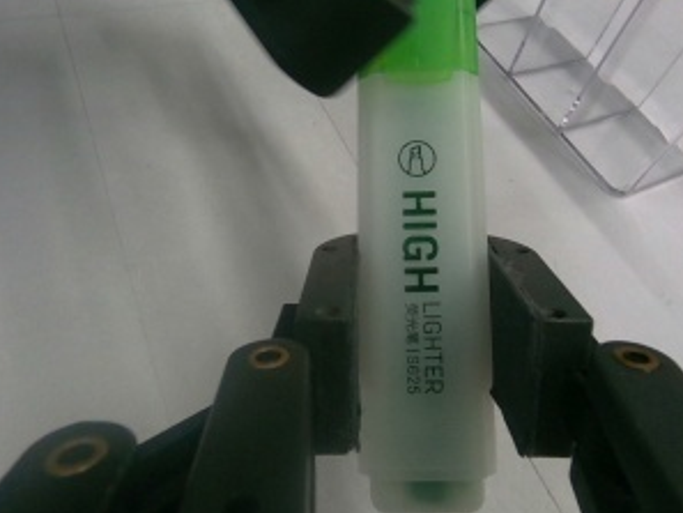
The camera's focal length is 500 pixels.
Taking depth into account, pixel <228, 291> and pixel <511, 146> are 141 millimeters apart.
The range from the camera to pixel <228, 291> is 167 millimeters.
In this image, the depth of pixel <97, 415> is roughly 142 millimeters.
Pixel <610, 159> appears at a camera distance of 209 millimeters.
